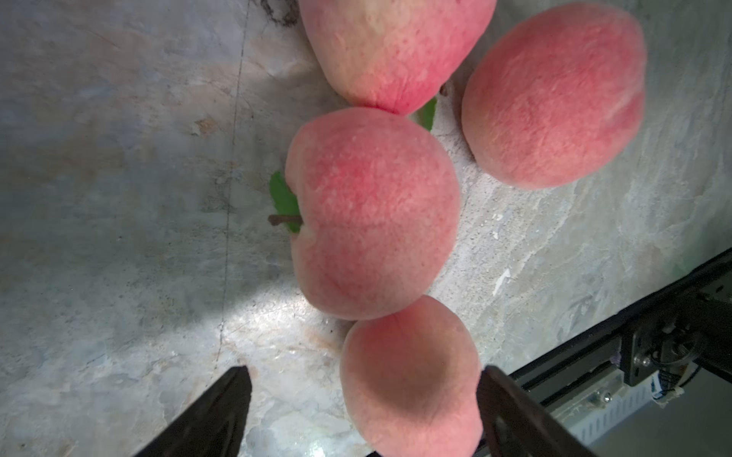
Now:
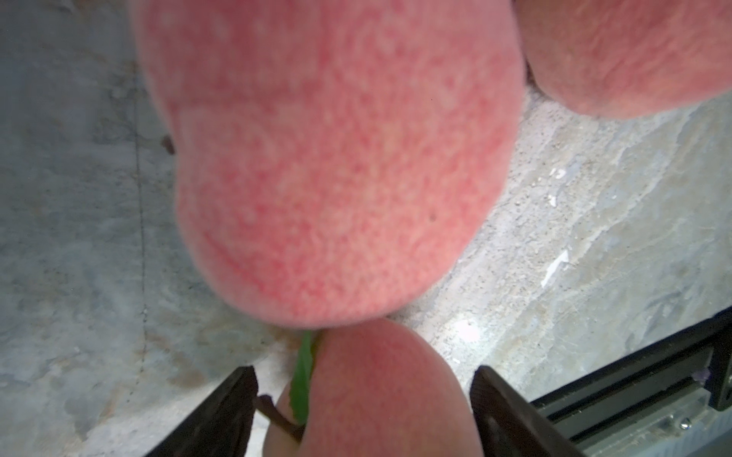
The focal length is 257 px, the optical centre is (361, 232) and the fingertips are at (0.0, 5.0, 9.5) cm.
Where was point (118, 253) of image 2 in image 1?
[209, 283]
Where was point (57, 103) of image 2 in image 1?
[183, 189]
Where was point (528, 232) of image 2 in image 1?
[481, 257]
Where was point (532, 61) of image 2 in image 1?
[474, 153]
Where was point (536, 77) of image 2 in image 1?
[477, 162]
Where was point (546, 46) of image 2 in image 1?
[480, 150]
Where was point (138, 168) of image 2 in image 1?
[228, 226]
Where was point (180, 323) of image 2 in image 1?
[245, 331]
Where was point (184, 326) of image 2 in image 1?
[247, 333]
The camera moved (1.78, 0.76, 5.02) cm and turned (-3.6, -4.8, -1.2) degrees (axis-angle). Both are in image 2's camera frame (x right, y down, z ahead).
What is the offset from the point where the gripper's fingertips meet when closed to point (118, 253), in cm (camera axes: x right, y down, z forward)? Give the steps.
Same point in image 1: (209, 283)
Lens distortion: small
With the camera's turn undone = (209, 283) rotated by (3.6, 4.8, 1.2) degrees = (237, 262)
Parallax in x = 237 − 118 = 119 px
Pixels from centre = 237 − 361 = -124 px
Depth = (focal length × move right − pixels from centre × move ahead) / parallax = (257 × 1.78 − (-124) × 5.02) / 119 = (457.46 − (-622.48)) / 119 = 1079.94 / 119 = 9.1 cm
Right of the camera = (x − centre x) × depth / focal length = (118 − 361) × 9.1 / 257 = -8.6 cm
Down from the camera = (y − centre y) × depth / focal length = (253 − 232) × 9.1 / 257 = 0.7 cm
From the fingertips = (right, down, depth) − fingertips = (-8.6, 0.7, 9.1) − (0.0, 5.0, 9.5) = (-8.6, -4.3, -0.4) cm
Between the fingers? no
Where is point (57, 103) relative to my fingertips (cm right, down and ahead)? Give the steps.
Same point in image 1: (183, 189)
Lens distortion: small
With the camera's turn undone = (183, 189) rotated by (3.6, 4.8, 1.2) degrees = (212, 172)
Parallax in x = 212 − 57 = 155 px
Pixels from centre = 212 − 361 = -149 px
Depth = (focal length × move right − pixels from centre × move ahead) / parallax = (257 × 1.78 − (-149) × 5.02) / 155 = (457.46 − (-747.98)) / 155 = 1205.44 / 155 = 7.8 cm
Right of the camera ≈ -9.3 cm
Down from the camera ≈ -3.7 cm
From the fingertips = (right, down, depth) − fingertips = (-9.3, -3.7, 7.8) − (0.0, 5.0, 9.5) = (-9.3, -8.7, -1.7) cm
Between the fingers? no
